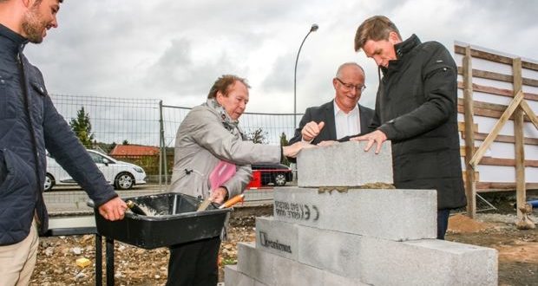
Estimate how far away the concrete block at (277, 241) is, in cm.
293.0
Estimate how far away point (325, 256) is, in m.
2.396
